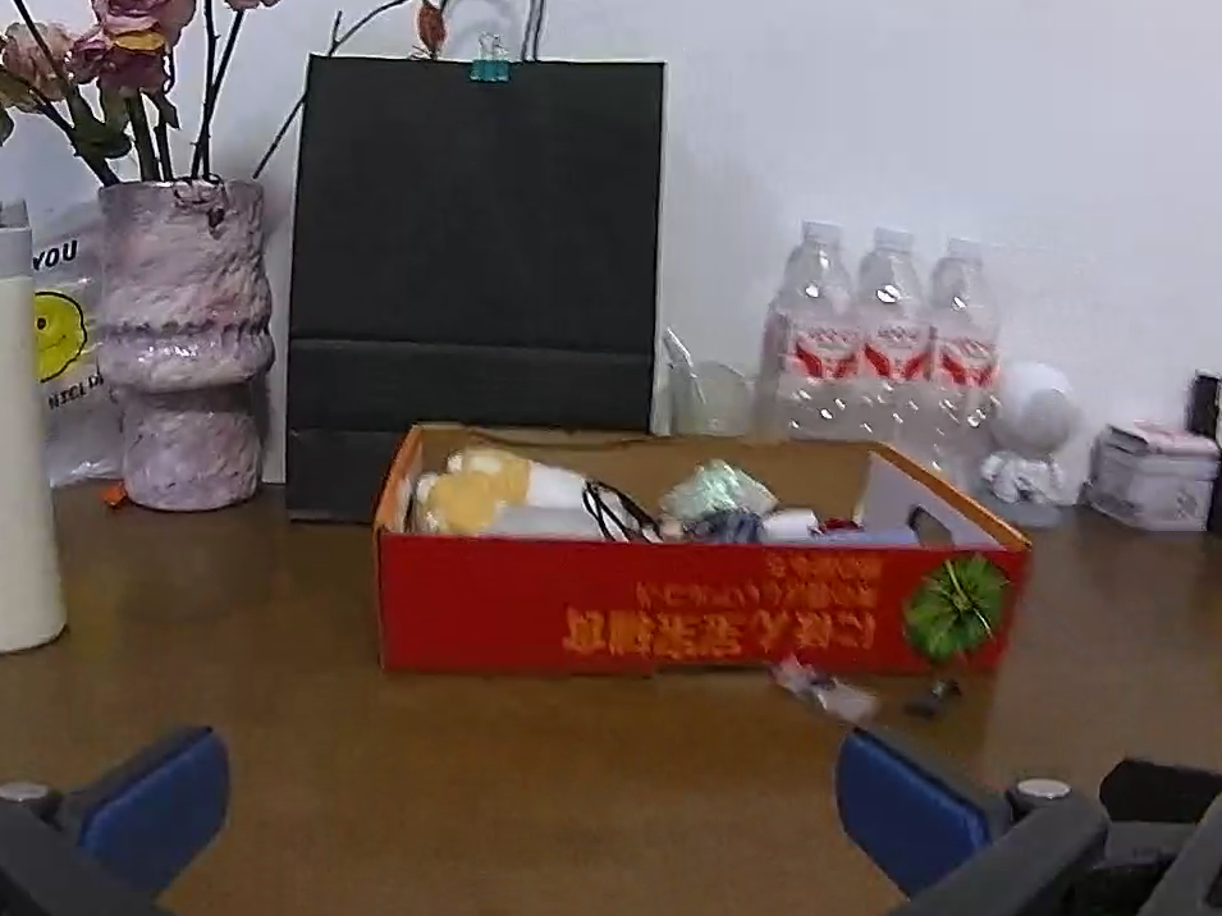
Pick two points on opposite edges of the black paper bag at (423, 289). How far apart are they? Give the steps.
Physical size ≈ 24.8 cm
Edge pixels: (290, 285), (655, 297)
Size in pixels = √((655 − 290)² + (297 − 285)²) = 365 px
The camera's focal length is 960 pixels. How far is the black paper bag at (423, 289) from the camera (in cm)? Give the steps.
Depth = focal length × physical size / size in pixels = 960 × 24.8 / 365 = 65.2 cm
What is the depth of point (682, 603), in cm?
44.2
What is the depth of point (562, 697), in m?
0.434
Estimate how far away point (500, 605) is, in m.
0.439
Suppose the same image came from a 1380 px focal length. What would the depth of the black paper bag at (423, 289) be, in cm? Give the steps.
Depth = focal length × physical size / size in pixels = 1380 × 24.8 / 365 = 93.8 cm
